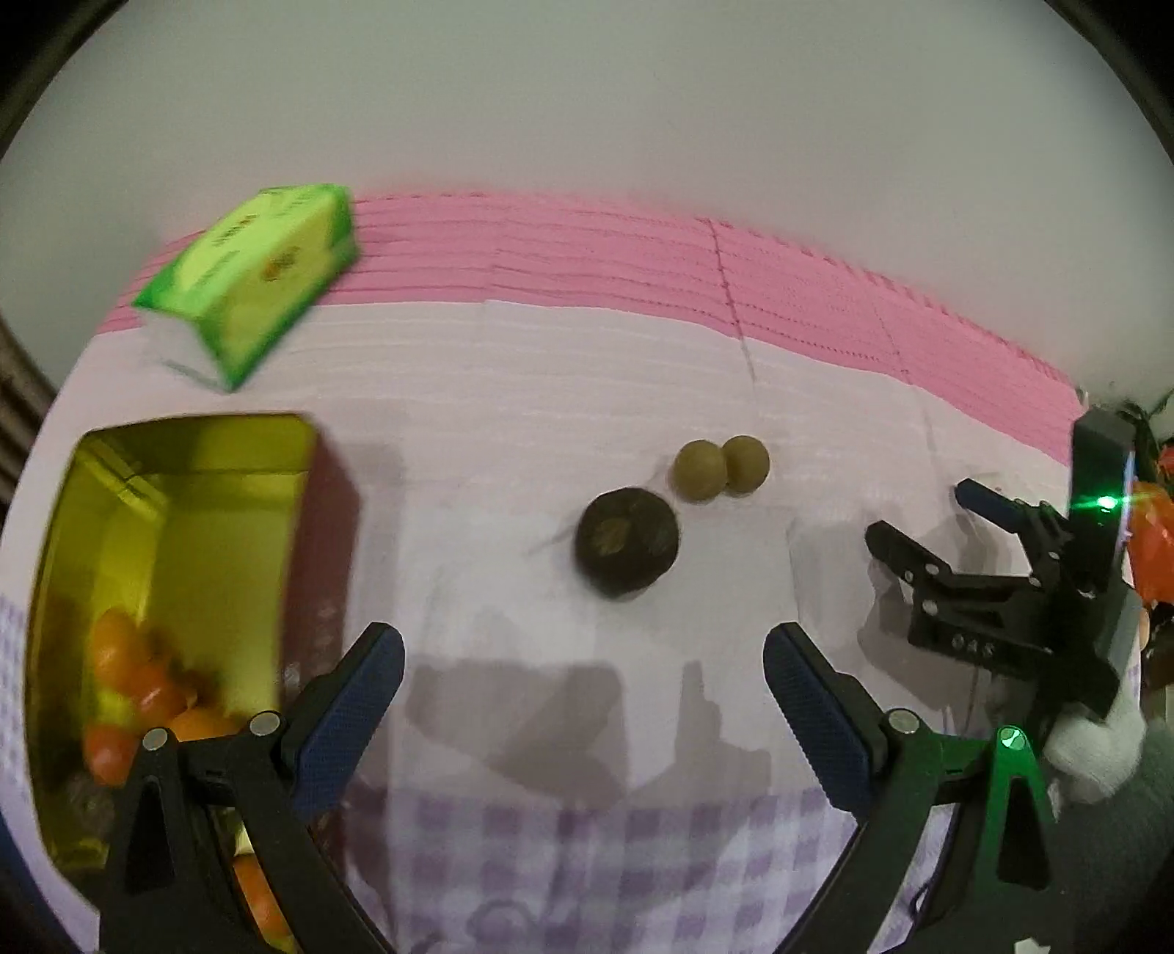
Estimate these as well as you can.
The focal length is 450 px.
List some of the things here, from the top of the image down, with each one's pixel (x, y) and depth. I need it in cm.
- small green-brown fruit: [747, 459]; 19.2 cm
- small green-brown fruit: [699, 470]; 18.8 cm

